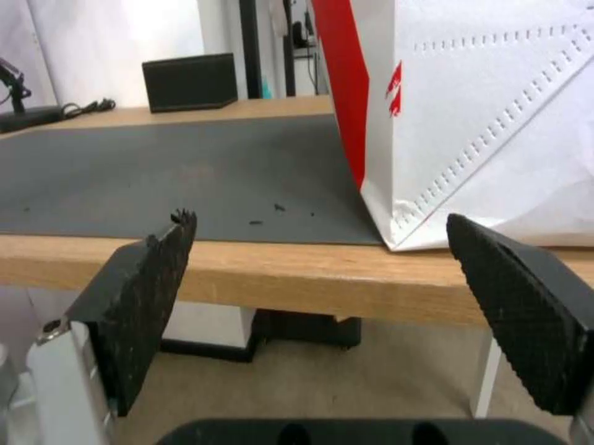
**Question:** Where along the depth axis is the surface at [466, 96], counting from the camera? (Unit: mm)
**Answer:** 185

**Question:** which one closer to camera, the surface at [528, 115] or the surface at [161, 94]?
**Answer:** surface at [528, 115]

**Question:** i need the depth for the surface at [215, 39]
(Unit: mm)
**Answer:** 910

